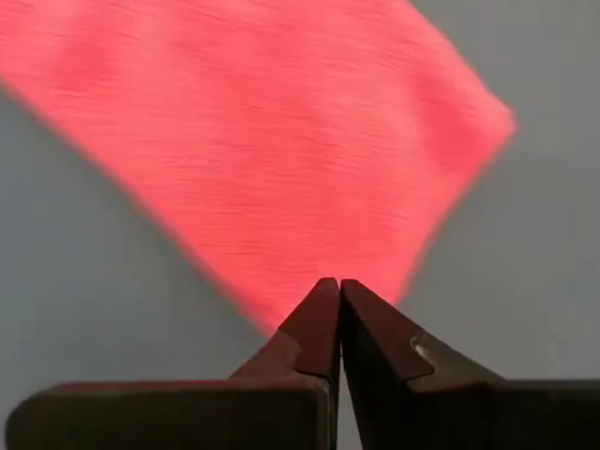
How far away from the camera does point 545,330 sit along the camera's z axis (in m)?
0.189

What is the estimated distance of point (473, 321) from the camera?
0.178 m

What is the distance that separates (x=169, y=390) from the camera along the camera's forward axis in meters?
0.035

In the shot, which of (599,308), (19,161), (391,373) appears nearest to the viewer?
(391,373)

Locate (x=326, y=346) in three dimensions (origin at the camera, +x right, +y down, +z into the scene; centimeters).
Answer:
(0.5, 2.1, 6.8)

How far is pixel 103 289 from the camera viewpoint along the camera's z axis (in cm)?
13.5

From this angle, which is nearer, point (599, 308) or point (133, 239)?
point (133, 239)

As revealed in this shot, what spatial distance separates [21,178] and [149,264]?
50mm

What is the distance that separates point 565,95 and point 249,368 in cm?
23.6

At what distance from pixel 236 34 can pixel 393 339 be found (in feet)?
0.439

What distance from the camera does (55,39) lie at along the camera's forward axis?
0.467 feet

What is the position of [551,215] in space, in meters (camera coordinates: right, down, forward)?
(0.127, -0.005, 0.203)

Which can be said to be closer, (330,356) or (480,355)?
(330,356)

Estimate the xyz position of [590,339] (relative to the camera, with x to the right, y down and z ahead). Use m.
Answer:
(0.144, 0.057, 0.197)

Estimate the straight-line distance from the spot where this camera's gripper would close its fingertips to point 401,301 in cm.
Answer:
6.8

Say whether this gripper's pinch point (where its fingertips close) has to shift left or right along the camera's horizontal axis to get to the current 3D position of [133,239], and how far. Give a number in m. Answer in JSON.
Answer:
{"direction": "left", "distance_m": 0.066}

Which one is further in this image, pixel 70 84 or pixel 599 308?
pixel 599 308

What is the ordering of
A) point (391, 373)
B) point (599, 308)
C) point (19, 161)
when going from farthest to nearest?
1. point (599, 308)
2. point (19, 161)
3. point (391, 373)

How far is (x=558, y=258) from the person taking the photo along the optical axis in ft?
0.654

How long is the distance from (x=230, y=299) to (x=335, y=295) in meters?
0.057

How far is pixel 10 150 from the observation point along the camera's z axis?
13.3cm

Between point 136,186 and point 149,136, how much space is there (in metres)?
0.019

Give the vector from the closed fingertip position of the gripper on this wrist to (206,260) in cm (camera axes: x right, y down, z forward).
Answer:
(-4.3, -0.8, 3.1)

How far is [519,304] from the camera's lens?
0.187 metres

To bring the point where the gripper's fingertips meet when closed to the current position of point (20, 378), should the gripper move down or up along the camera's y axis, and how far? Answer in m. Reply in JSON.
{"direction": "down", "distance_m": 0.028}

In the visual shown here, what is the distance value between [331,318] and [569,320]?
0.172 m

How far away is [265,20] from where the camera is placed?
0.541 ft
